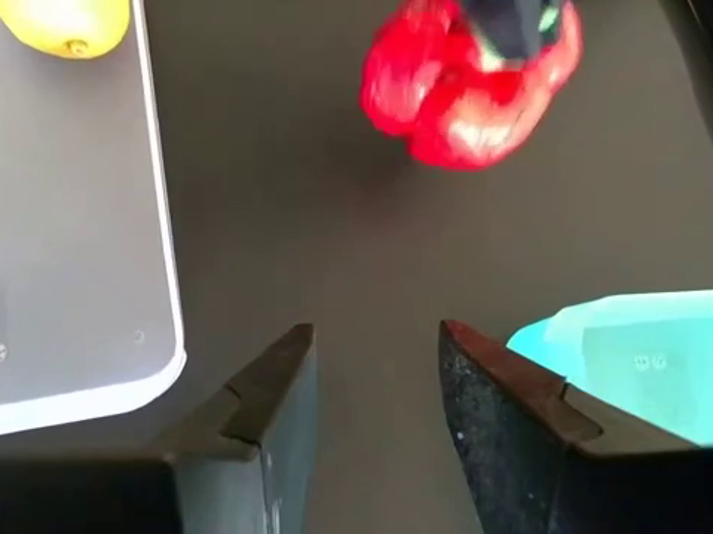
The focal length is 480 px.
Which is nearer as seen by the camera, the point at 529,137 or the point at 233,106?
the point at 233,106

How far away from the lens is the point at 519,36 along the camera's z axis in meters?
0.152

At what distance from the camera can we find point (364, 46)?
0.254 metres

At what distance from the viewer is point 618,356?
246 mm

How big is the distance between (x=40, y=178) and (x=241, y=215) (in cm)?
8.9

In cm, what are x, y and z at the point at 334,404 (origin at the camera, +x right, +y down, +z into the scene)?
(-1.0, 6.0, 21.2)

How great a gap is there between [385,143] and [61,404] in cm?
18.7

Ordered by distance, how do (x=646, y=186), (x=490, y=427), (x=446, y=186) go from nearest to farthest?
1. (x=490, y=427)
2. (x=446, y=186)
3. (x=646, y=186)

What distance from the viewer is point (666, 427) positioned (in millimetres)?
243

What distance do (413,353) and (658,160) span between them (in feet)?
0.590

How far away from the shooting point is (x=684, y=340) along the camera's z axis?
10.06 inches

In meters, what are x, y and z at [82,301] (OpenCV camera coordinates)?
(-0.116, 0.015, 0.197)

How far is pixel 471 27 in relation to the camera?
16.1 cm

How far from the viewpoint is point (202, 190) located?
219mm

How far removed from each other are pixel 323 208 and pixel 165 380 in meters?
0.104

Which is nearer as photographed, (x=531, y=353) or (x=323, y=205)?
(x=531, y=353)

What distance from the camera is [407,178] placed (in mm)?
243
